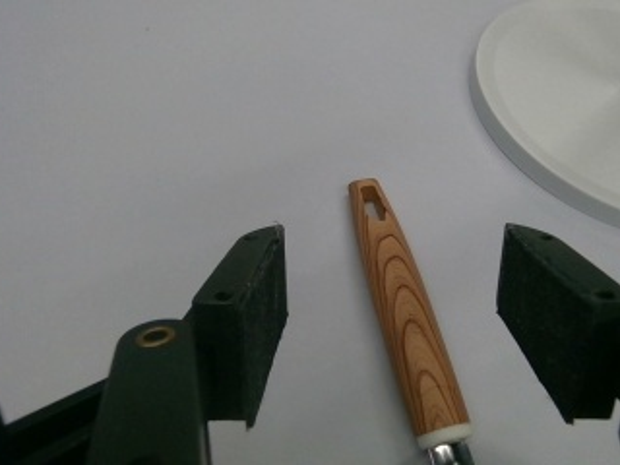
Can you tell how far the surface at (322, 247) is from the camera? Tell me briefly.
Around 19.8 cm.
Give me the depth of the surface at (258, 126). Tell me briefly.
It's about 23.8 cm away.
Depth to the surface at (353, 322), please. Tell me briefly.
Looks like 17.8 cm.
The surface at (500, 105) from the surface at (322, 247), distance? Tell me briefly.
Around 13.7 cm, point to point.
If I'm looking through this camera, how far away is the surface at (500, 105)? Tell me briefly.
Looks like 23.4 cm.
